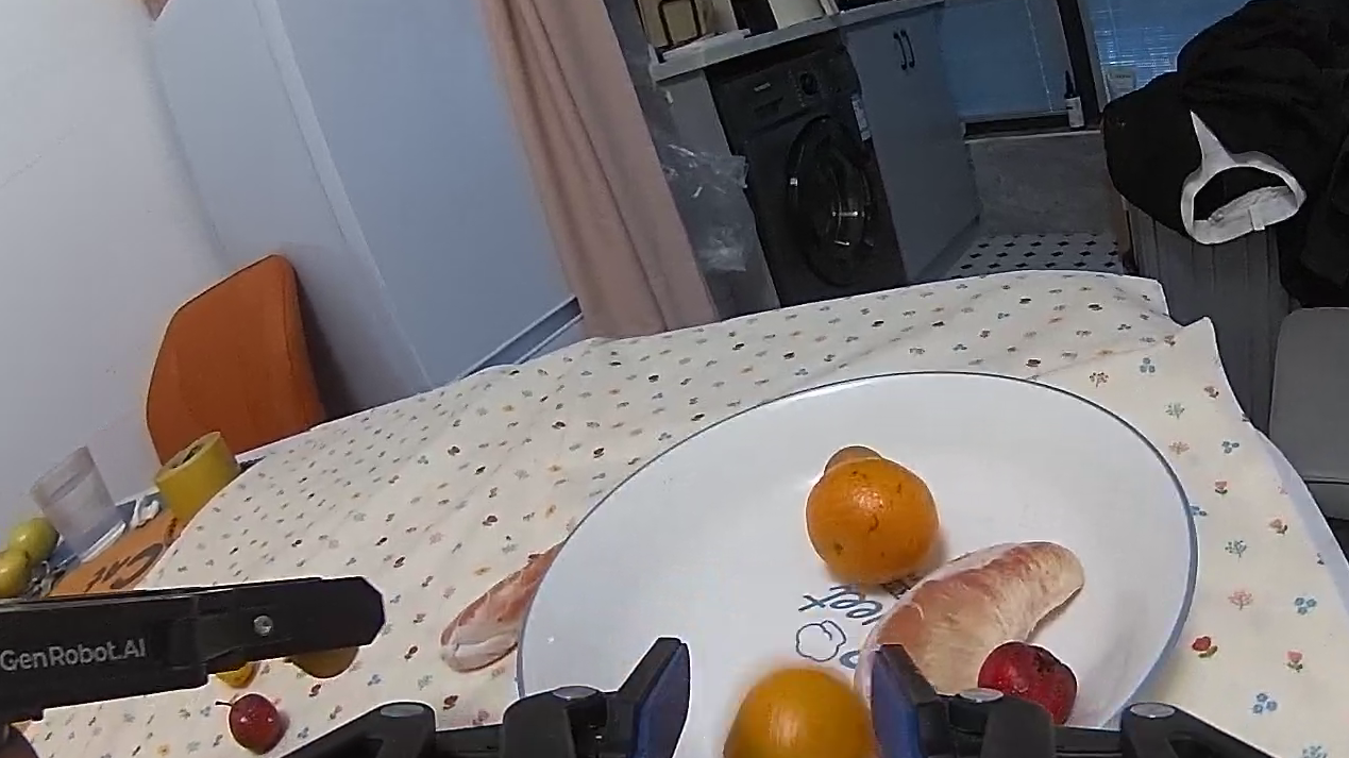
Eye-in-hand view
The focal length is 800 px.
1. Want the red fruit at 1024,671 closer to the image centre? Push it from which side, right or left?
Right.
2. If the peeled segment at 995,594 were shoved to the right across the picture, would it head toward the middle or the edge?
The edge.
